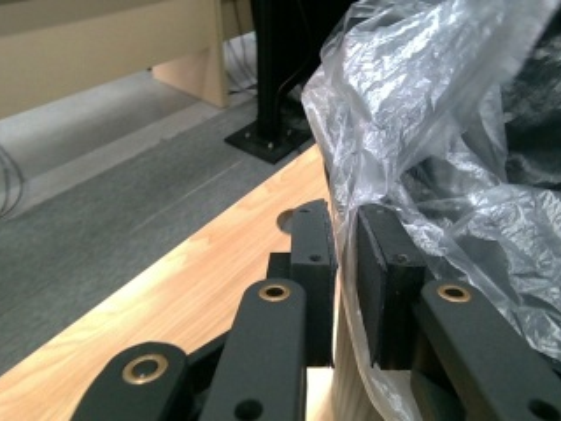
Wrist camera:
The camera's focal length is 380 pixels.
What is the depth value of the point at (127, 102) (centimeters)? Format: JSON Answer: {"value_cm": 212.5}
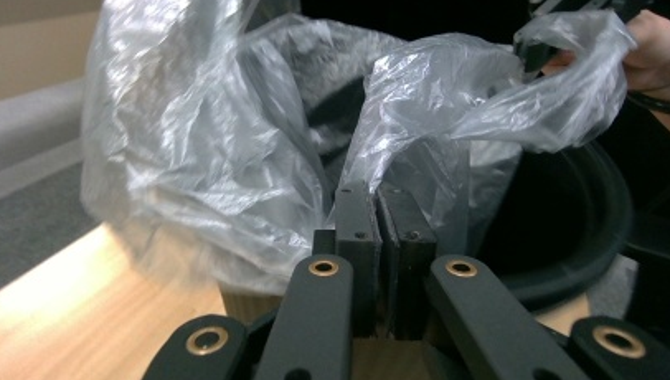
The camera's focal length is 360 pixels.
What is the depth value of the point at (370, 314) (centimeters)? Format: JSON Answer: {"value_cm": 8.1}
